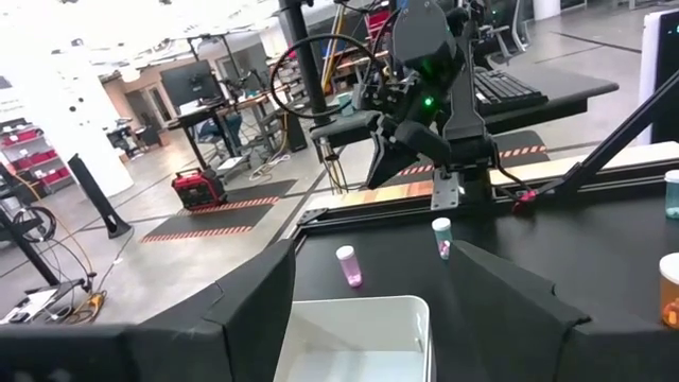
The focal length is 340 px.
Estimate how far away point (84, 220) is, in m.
4.007
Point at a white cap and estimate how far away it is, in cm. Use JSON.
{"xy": [345, 253], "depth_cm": 53.3}
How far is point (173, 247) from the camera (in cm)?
300.9
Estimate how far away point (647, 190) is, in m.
0.531
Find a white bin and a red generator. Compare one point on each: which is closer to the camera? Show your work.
White bin: at (357, 339), depth ≈ 41.0 cm
Red generator: at (196, 185), depth ≈ 353.3 cm
Compare the depths: 41.0 < 353.3
Answer: white bin
